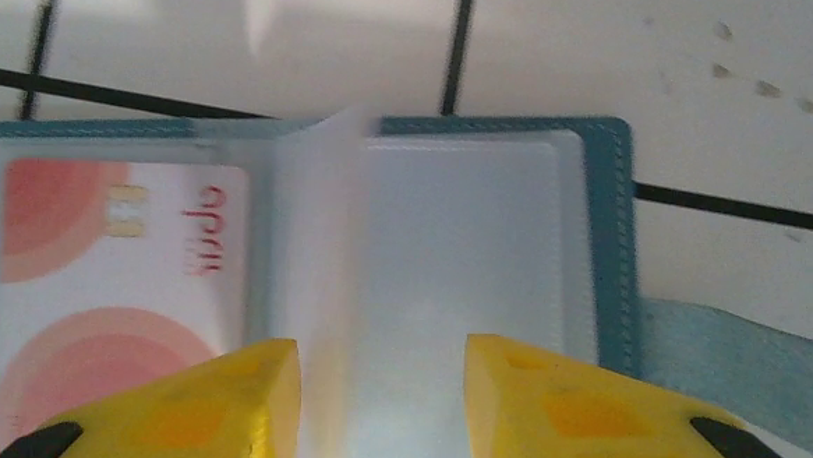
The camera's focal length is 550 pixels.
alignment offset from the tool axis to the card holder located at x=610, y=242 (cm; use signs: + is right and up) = [5.2, 0.1]
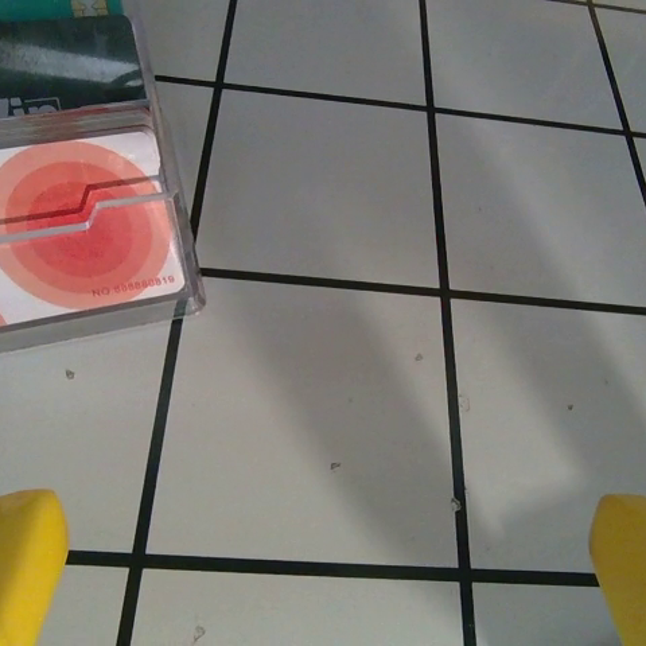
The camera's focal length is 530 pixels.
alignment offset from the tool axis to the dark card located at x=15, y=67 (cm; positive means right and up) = [-9.7, 7.1]
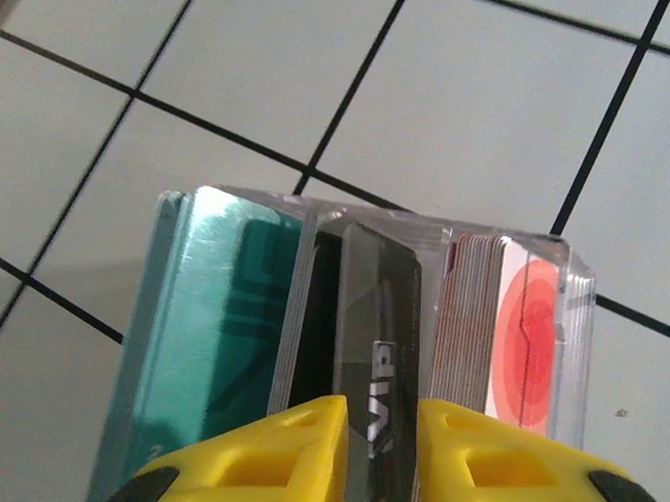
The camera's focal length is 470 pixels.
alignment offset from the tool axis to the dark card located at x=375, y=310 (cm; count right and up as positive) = [-0.1, 0.4]
